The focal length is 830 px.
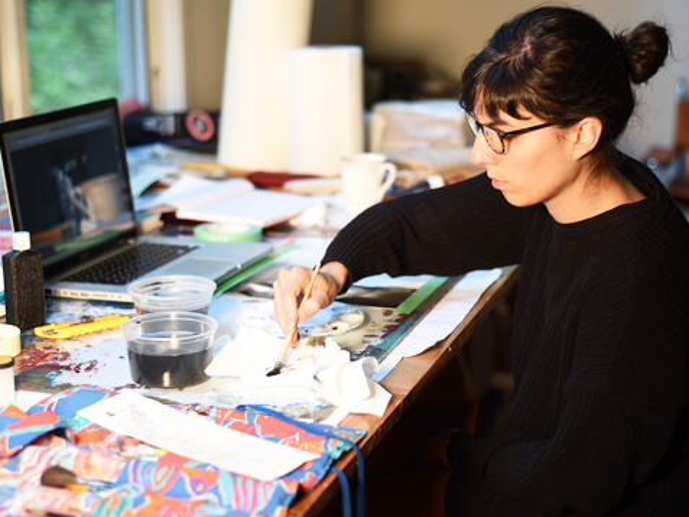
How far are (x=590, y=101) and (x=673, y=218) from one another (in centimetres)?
20

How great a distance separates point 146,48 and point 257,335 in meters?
2.02

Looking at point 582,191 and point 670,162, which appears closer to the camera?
point 582,191

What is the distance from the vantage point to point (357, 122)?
2271 millimetres

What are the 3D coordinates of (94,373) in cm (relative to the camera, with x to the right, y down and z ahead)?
(-30, 14, 103)

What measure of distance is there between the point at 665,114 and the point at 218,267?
3.06 meters

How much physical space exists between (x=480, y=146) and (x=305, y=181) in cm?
96

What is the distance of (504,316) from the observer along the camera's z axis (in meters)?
2.55

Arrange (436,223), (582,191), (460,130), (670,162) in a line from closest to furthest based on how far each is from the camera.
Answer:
(582,191)
(436,223)
(460,130)
(670,162)

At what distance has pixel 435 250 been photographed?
140 cm

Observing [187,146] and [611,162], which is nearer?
[611,162]

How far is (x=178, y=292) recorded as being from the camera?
1252 mm

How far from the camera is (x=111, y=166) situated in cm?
157

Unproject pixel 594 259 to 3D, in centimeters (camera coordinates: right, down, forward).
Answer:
(33, 0, 108)

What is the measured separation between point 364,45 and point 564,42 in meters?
3.24

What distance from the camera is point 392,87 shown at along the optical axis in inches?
145

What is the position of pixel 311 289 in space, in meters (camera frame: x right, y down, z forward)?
(-0.05, 0.04, 1.18)

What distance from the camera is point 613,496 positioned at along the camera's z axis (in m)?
0.98

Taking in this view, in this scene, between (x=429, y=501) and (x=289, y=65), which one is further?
(x=289, y=65)

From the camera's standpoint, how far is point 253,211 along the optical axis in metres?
1.75

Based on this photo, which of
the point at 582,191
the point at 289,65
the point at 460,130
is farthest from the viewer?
the point at 460,130

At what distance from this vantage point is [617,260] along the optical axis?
1.04 m

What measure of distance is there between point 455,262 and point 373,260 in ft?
0.50
